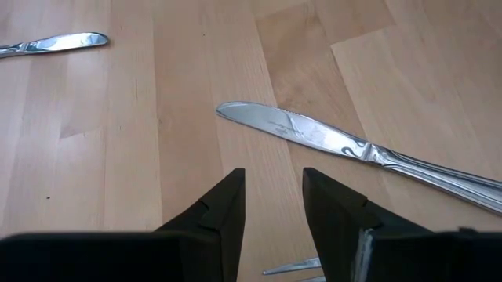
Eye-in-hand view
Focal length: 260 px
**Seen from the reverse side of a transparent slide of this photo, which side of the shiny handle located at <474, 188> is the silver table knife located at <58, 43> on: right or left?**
right

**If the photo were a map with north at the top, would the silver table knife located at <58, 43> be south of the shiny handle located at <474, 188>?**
no

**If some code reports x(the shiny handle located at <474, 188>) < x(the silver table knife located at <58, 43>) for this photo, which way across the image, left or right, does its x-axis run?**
left

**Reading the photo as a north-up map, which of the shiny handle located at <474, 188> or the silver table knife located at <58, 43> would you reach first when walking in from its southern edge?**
the shiny handle

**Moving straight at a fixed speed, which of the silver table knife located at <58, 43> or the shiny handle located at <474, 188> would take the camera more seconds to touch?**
the silver table knife

